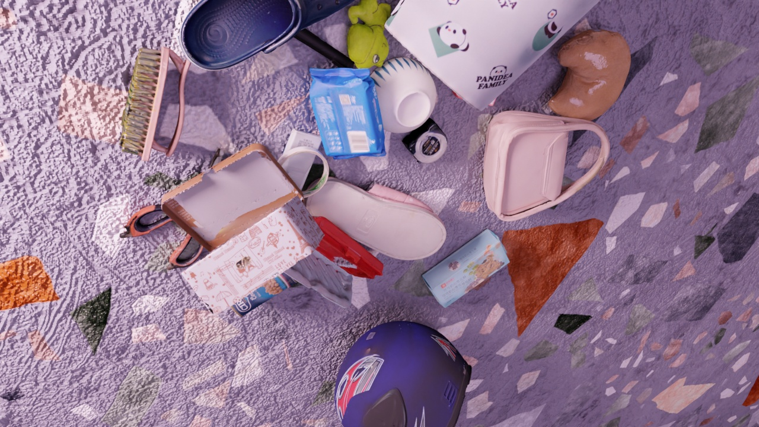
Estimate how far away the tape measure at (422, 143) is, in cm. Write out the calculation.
Endpoints: (414, 129), (438, 159)
Physical size ≈ 6.5 cm
Size in pixels = √((438 − 414)² + (159 − 129)²) = 38 px
Focal length ≈ 540 px
Depth = focal length × physical size ÷ size in pixels = 540 × 6.5 ÷ 38 = 92.4 cm
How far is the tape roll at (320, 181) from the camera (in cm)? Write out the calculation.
Endpoints: (292, 148), (321, 189)
Physical size ≈ 7.7 cm
Size in pixels = √((321 − 292)² + (189 − 148)²) = 50 px
Depth = focal length × physical size ÷ size in pixels = 540 × 7.7 ÷ 50 = 83.2 cm
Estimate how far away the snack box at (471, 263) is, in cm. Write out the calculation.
Endpoints: (430, 292), (501, 242)
Physical size ≈ 18.0 cm
Size in pixels = √((501 − 430)² + (292 − 242)²) = 87 px
Depth = focal length × physical size ÷ size in pixels = 540 × 18.0 ÷ 87 = 111.7 cm
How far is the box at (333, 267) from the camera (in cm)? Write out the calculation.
Endpoints: (313, 220), (382, 265)
Physical size ≈ 14.1 cm
Size in pixels = √((382 − 313)² + (265 − 220)²) = 82 px
Depth = focal length × physical size ÷ size in pixels = 540 × 14.1 ÷ 82 = 92.9 cm
